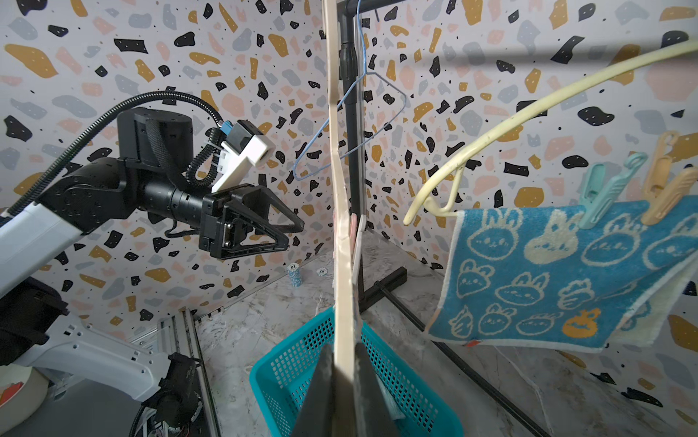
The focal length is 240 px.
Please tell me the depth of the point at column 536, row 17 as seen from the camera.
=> roughly 463 millimetres
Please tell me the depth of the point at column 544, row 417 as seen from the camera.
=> roughly 501 millimetres
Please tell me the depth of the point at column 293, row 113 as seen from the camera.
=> roughly 789 millimetres
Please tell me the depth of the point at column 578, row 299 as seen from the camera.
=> roughly 291 millimetres
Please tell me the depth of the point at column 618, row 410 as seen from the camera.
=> roughly 501 millimetres
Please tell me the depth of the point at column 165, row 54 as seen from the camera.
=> roughly 571 millimetres
